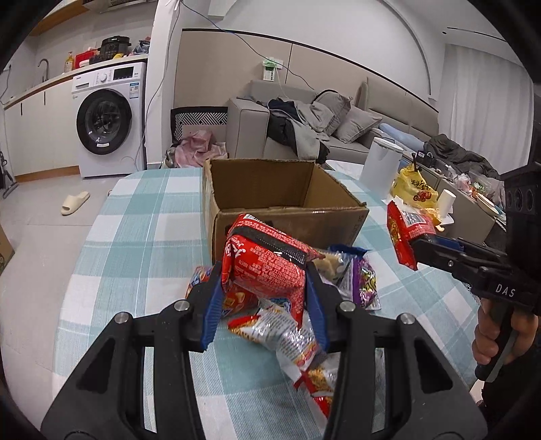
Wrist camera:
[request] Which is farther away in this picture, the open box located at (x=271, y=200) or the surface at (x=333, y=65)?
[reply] The surface at (x=333, y=65).
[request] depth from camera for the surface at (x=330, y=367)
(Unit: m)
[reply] 0.15 meters.
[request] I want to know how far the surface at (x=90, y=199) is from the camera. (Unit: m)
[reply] 1.22 meters.
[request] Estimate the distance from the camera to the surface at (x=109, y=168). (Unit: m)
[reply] 1.49 meters.
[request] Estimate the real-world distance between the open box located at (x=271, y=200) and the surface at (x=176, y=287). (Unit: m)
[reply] 0.27 meters.
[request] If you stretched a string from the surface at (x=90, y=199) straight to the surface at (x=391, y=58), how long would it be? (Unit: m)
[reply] 4.11 meters.
